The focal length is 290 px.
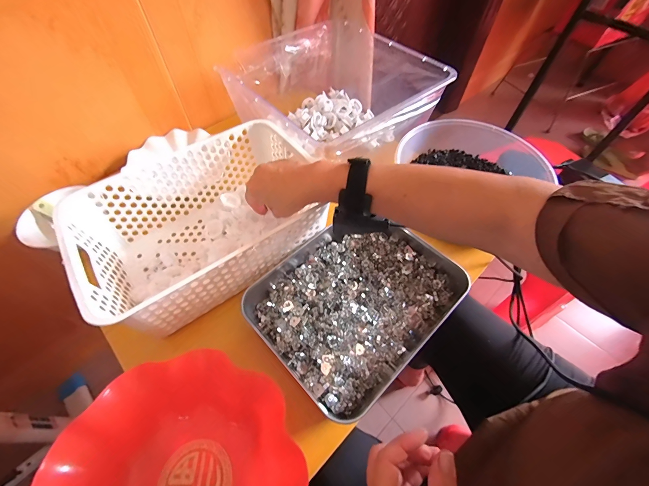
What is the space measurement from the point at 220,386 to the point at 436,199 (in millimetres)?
299

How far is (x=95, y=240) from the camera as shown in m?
0.395

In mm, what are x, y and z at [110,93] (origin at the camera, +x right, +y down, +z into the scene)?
(-356, -248, 486)

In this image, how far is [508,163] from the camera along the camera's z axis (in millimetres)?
606

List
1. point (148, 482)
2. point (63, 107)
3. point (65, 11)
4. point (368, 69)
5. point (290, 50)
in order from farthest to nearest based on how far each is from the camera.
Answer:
point (368, 69) > point (290, 50) > point (63, 107) > point (65, 11) > point (148, 482)

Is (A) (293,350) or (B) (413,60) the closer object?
(A) (293,350)

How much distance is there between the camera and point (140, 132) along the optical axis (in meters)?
0.558

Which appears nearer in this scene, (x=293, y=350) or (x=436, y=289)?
(x=293, y=350)

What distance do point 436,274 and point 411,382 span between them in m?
0.480

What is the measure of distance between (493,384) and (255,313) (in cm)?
36.9

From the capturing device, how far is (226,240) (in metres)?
0.437

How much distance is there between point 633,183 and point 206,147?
168.7cm

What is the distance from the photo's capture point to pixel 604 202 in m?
0.198

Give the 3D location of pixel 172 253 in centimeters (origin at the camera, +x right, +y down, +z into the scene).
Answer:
(-23.3, 1.6, 44.8)

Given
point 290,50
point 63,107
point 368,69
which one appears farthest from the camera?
point 368,69

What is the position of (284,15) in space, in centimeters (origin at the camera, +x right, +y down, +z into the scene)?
(-8.0, -45.9, 58.9)

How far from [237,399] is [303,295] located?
140 millimetres

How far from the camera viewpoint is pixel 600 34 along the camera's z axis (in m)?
1.190

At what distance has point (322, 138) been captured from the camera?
603mm

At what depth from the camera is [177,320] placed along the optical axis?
0.359m

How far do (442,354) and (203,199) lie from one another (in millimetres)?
476

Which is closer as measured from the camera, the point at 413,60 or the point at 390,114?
the point at 390,114

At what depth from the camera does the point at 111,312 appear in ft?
1.040
